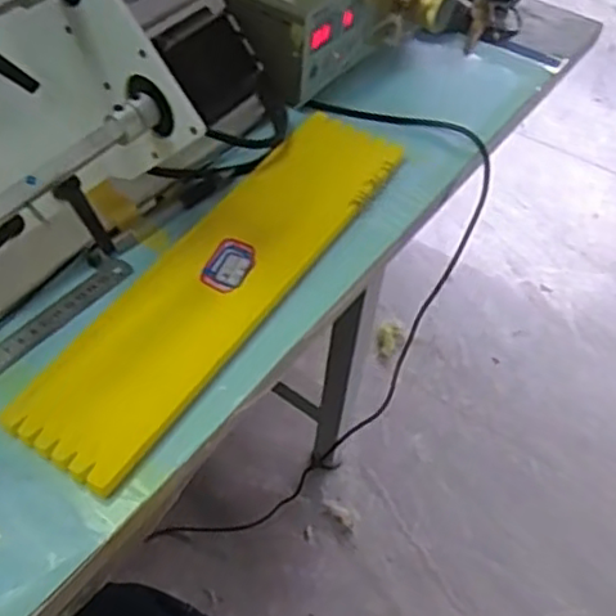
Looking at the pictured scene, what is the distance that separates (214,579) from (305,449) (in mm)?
266

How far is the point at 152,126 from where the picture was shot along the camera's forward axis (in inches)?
16.88

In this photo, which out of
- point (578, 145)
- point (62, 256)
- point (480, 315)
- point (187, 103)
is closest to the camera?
point (187, 103)

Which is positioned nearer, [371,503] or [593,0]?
[371,503]

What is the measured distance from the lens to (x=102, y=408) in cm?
41.9

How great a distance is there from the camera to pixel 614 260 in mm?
1663

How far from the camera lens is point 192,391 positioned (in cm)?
44.1

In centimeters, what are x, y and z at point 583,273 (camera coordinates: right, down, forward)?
(57.3, -7.0, 162.5)

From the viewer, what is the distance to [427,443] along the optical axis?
129.9 centimetres

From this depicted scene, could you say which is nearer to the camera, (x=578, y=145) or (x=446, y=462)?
(x=446, y=462)

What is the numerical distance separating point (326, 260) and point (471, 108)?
0.755 ft

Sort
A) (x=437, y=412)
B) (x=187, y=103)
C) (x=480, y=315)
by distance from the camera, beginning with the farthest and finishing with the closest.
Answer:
(x=480, y=315) → (x=437, y=412) → (x=187, y=103)

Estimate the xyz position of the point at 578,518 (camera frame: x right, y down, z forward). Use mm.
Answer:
(427, 336, 1208)

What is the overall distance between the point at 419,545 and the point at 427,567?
0.035m

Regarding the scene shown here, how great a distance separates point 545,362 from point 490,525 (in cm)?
38.6

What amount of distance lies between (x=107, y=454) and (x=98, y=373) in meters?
0.052

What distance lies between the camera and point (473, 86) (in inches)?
27.08

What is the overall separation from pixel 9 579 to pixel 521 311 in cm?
128.7

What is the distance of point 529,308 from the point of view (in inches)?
59.78

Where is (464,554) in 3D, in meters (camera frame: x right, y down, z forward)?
(0.238, 0.377, 1.142)

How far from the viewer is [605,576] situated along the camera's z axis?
3.775 ft

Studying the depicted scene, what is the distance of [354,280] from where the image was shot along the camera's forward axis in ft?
1.716

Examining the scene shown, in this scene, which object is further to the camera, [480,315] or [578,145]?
[578,145]
